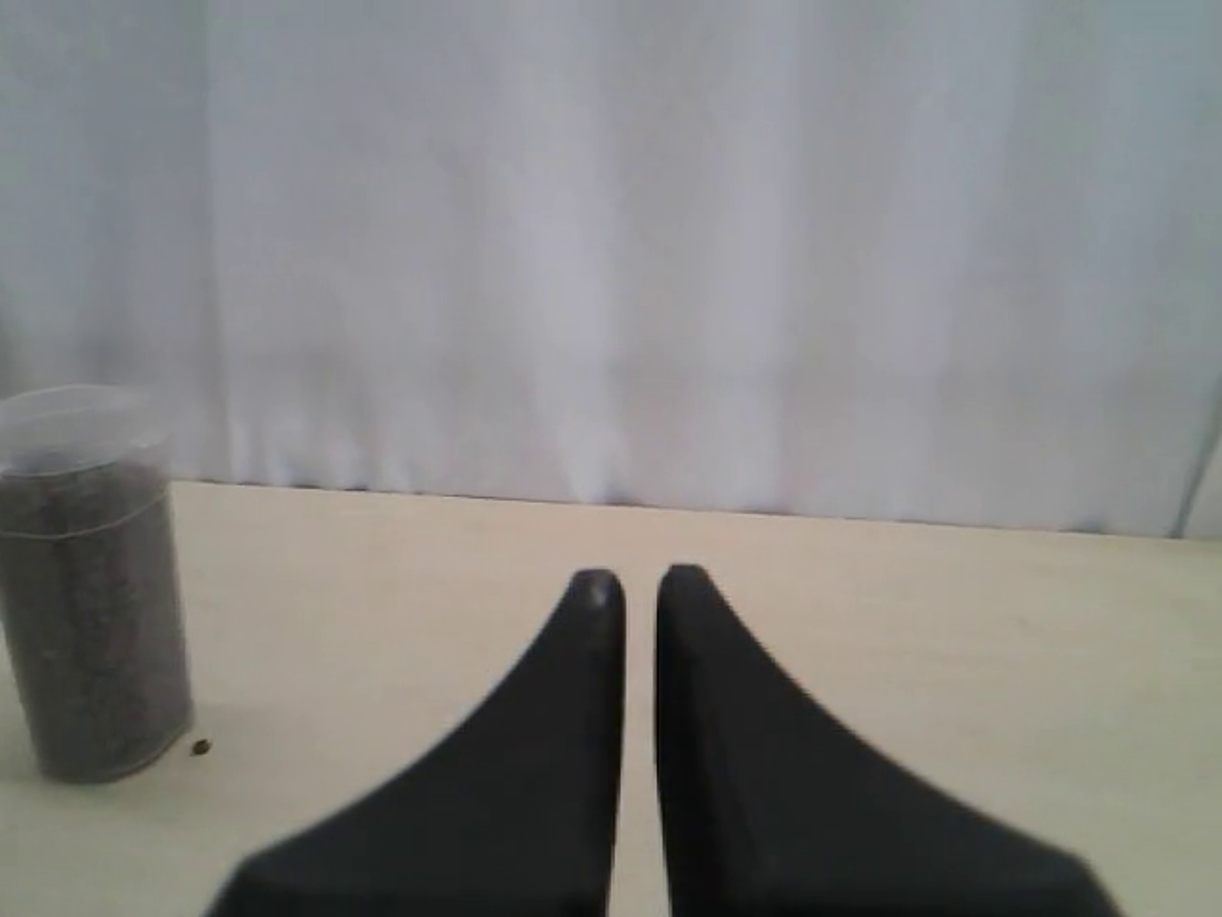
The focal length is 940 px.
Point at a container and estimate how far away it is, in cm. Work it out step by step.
Pixel: (90, 610)
Edges: (70, 386), (108, 780)
Size in the image = √((108 - 70)² + (780 - 386)²) = 396 px
Actual size ≈ 18.3 cm
Distance from the camera = focal length · actual size / size in the image = 940 · 18.3 / 396 = 43.4 cm
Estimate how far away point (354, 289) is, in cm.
69.0
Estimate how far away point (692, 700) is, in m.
0.084
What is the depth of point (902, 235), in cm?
62.0
